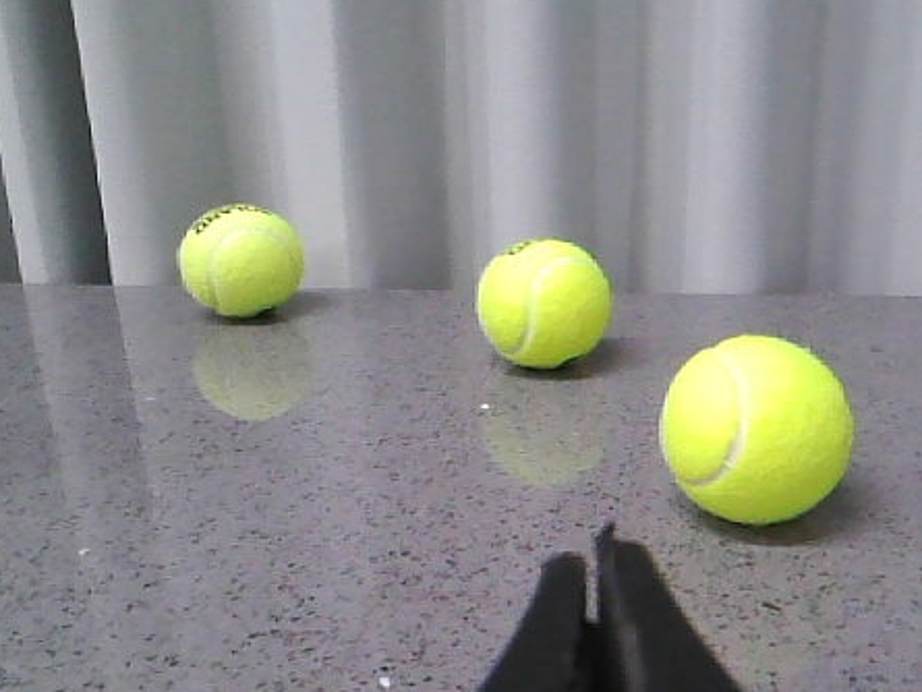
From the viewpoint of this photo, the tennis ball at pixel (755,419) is 34 cm away.
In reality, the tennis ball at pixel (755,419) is 7 cm wide.
